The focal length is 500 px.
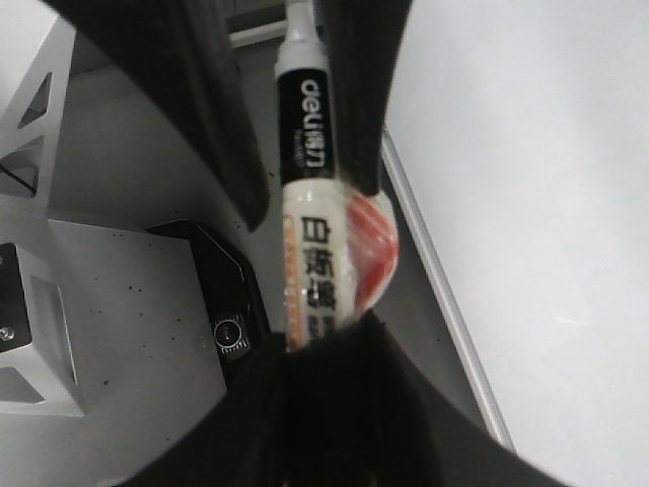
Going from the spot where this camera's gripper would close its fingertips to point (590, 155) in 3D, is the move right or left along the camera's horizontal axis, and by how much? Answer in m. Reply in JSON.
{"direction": "right", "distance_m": 0.166}

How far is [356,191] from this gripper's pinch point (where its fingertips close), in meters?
0.044

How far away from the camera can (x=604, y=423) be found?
327mm

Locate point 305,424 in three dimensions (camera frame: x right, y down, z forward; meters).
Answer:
(-0.002, 0.029, 0.075)

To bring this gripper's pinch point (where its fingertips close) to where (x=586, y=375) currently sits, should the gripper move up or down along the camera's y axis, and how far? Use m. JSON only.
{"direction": "down", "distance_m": 0.063}

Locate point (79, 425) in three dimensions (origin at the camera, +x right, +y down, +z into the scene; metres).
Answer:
(-0.245, 0.196, 0.509)

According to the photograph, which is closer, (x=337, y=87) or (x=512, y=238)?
(x=337, y=87)

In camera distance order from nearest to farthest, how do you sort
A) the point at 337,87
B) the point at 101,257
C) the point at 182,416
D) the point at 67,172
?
the point at 337,87, the point at 101,257, the point at 182,416, the point at 67,172

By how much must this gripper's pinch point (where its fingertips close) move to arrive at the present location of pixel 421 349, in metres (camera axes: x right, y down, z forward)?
(0.209, 0.218, 0.947)

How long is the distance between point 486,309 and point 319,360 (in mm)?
320

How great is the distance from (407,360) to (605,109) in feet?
0.912

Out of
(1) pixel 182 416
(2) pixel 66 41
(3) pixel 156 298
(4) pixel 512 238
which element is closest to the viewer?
(4) pixel 512 238

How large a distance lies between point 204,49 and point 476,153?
12.66 inches

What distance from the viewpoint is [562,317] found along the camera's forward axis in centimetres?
34.2

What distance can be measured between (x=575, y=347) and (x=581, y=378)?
21 mm

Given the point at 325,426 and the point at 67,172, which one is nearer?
the point at 325,426

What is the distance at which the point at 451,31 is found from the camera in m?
0.391

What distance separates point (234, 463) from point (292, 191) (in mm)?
69

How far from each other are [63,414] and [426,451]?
52.0cm

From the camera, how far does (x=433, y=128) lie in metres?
0.414

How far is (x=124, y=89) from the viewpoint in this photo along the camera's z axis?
3.999ft

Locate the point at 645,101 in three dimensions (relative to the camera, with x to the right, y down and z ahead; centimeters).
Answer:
(18.6, -7.4, 28.9)

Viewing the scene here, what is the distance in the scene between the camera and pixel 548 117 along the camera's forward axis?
0.336 metres

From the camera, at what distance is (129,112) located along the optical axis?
47.37 inches

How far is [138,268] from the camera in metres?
0.715

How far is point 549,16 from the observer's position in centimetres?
32.9
